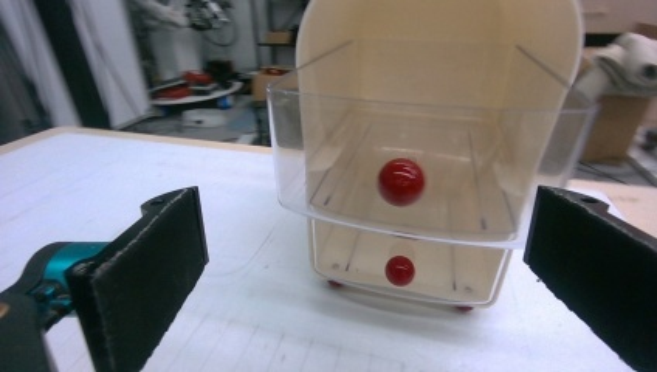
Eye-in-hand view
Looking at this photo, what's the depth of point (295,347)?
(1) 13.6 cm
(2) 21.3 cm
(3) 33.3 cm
2

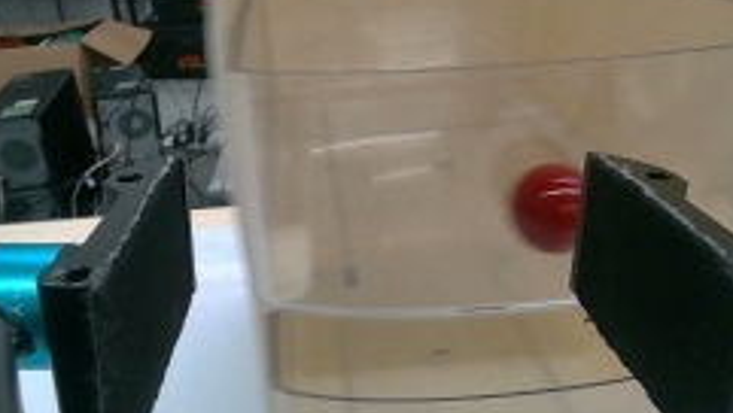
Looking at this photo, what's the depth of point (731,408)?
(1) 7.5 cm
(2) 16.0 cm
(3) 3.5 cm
1

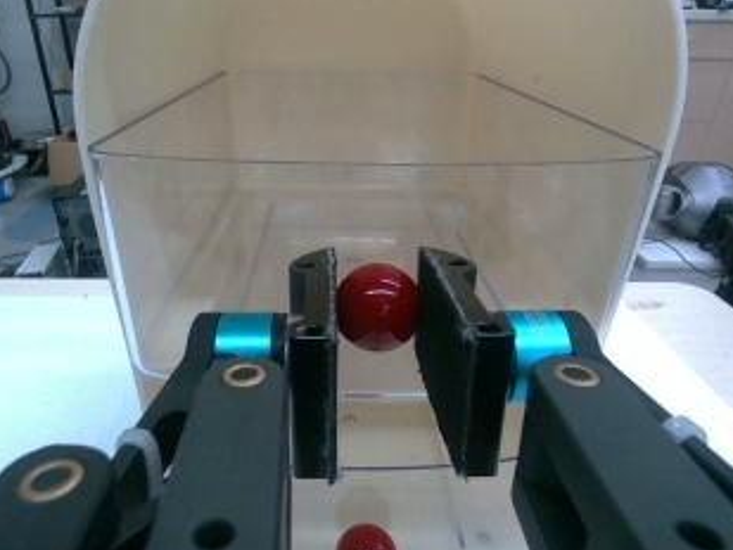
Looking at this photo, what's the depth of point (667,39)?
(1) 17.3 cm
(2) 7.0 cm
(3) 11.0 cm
3

